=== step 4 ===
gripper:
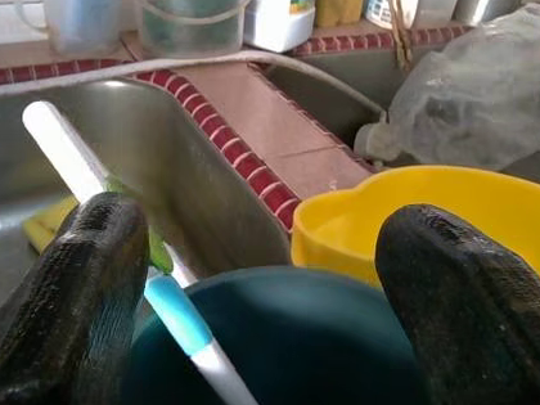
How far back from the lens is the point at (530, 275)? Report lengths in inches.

It's roughly 3.0in from the lens.

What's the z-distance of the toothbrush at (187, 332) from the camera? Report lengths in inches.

Estimated at 4.9in.

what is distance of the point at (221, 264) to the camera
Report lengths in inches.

16.2in from the camera.

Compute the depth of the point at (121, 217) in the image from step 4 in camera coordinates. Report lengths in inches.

It's roughly 3.6in from the lens.

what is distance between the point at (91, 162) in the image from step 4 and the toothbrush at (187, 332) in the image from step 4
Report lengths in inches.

I get 1.9in.

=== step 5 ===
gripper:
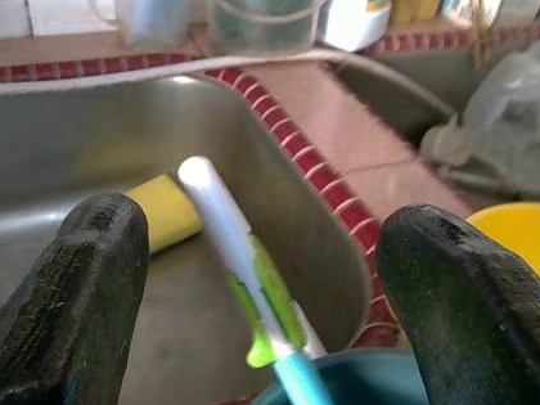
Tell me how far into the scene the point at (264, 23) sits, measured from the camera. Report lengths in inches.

Maybe 16.9in.

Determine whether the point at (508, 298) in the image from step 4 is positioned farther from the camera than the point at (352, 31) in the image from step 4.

no

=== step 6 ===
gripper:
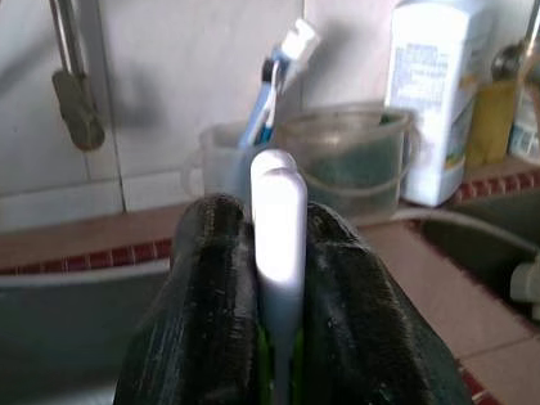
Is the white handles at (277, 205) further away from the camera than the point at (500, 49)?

no

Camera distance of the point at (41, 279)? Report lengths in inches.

It's 16.2in away.

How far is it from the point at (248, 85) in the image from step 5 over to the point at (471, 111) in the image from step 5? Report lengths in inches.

Looks like 10.3in.

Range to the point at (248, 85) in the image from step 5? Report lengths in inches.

Roughly 17.2in.

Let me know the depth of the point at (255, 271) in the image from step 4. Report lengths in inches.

Roughly 5.6in from the viewpoint.

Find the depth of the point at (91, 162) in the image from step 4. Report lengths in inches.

4.0in.

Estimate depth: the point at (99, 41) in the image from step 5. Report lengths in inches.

It's roughly 18.4in from the lens.

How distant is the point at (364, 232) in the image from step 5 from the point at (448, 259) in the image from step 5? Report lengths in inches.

approx 9.1in

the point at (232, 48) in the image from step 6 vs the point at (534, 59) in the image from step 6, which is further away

The point at (534, 59) in the image from step 6, it's more distant.

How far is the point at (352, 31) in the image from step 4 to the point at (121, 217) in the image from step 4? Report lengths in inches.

It's about 22.4in.

